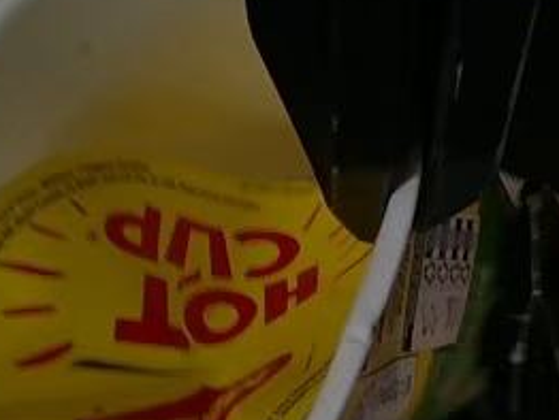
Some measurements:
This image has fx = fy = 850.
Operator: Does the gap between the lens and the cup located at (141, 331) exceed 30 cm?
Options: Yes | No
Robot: No
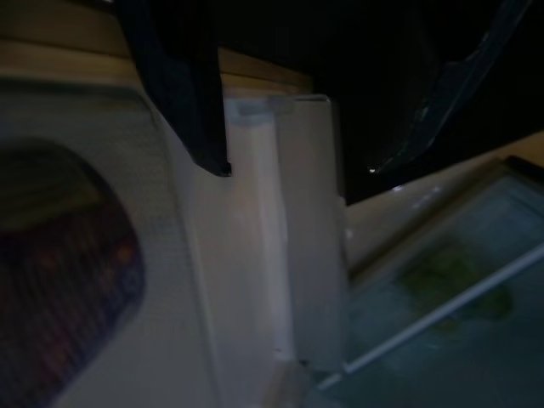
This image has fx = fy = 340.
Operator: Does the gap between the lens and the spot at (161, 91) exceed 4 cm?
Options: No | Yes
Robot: Yes
